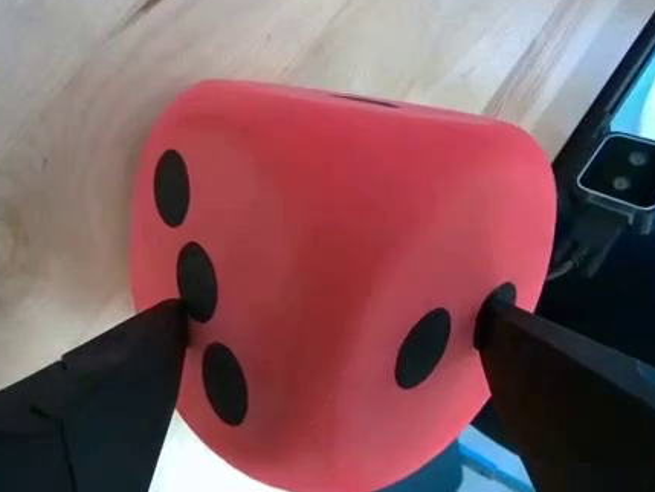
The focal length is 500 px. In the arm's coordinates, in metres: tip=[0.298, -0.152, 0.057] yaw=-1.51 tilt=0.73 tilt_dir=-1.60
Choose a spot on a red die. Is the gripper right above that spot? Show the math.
Red die: pixel (342, 214)
Where the gripper would land: (323, 320)
Offset right in the image ≈ -0.010 m, ignoring height (the point only appears right of the landing spot because of the viewpoint)
Offset up in the image ≈ 0.031 m
Image right, in the arm's axes = (cos(yaw), sin(yaw)) = (cos(-1.51), sin(-1.51)) = (0.061, -0.998)
Image up, in the arm's axes = (-sin(yaw), cos(yaw)) = (0.998, 0.061)
Move = offset right × image right + offset up × image up = -0.010 × (0.061, -0.998) + 0.031 × (0.998, 0.061) = (0.030, 0.012) m
Target = tip + move = (0.298, -0.152) + (0.030, 0.012) = (0.328, -0.140) m
Length of the move = √(0.030² + 0.012²) = 0.032 m
Lined up (within 0.02 m)? 0.032 ≥ 0.02, so no
